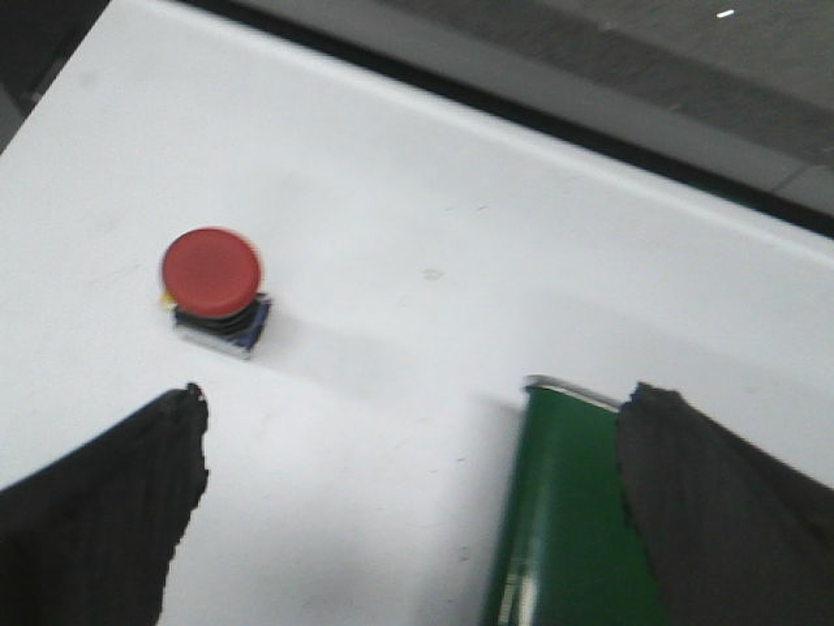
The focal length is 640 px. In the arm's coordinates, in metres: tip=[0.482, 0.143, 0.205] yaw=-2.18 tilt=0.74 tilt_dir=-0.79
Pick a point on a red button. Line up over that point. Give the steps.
Red button: pixel (210, 266)
Where the gripper would land: (331, 508)
Error right in the picture: about -0.059 m
Error up in the picture: about 0.086 m
Picture right, in the arm's axes = (cos(yaw), sin(yaw)) = (cos(-2.18), sin(-2.18)) = (-0.572, -0.820)
Picture up, in the arm's axes = (-sin(yaw), cos(yaw)) = (0.820, -0.572)
Move = error right * picture right + error up * picture up = -0.059 * (-0.572, -0.820) + 0.086 * (0.820, -0.572) = (0.104, -0.001) m
New position = tip + move = (0.482, 0.143) + (0.104, -0.001) = (0.586, 0.142) m
Distance to move = sqrt(0.104^2 + (-0.001)^2) = 0.104 m
Lined up before the move (within 0.02 m)? 0.104 >= 0.02, so no
